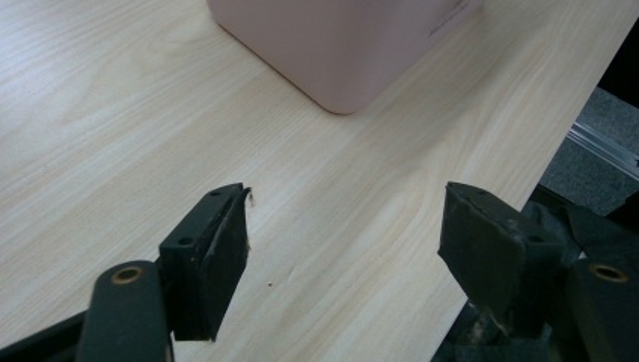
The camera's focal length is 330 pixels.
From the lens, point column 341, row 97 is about 0.201 meters away.
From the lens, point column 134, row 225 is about 0.173 meters away.
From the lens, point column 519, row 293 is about 0.069 meters away.
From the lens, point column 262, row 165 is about 0.198 meters away.
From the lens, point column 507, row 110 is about 0.238 meters away.
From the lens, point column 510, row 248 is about 0.070 meters away.
